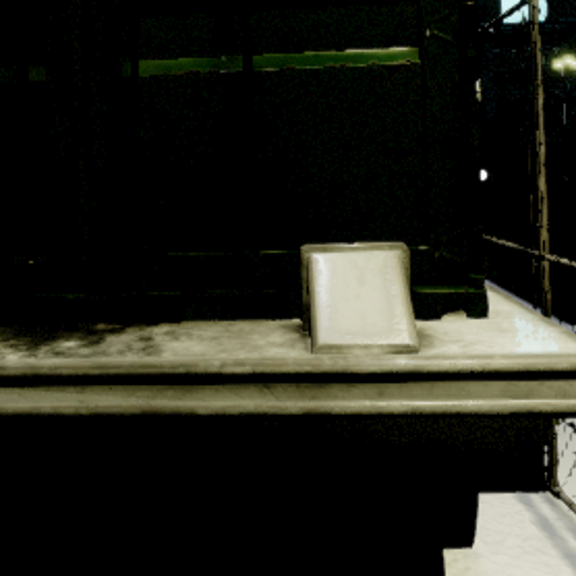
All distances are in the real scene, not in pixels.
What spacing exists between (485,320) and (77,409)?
4.03ft

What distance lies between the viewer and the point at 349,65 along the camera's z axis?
2.07m

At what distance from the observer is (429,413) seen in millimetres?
1753

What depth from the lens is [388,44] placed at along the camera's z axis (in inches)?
82.1

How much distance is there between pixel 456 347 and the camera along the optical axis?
1.85m

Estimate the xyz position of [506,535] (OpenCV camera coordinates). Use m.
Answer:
(1.11, 1.22, 3.83)

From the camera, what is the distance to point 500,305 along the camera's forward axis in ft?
7.71

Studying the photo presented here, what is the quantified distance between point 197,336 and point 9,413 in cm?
55

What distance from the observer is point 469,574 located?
3.41 meters

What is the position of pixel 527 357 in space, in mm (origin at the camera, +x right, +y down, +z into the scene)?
(582, 150, 1743)

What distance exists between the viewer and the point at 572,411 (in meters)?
1.75

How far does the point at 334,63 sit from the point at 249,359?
989 mm

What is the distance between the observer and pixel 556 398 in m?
1.76

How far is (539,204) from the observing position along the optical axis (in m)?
4.11

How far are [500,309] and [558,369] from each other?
0.57 metres

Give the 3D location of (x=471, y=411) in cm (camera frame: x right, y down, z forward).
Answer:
(44, 28, 175)
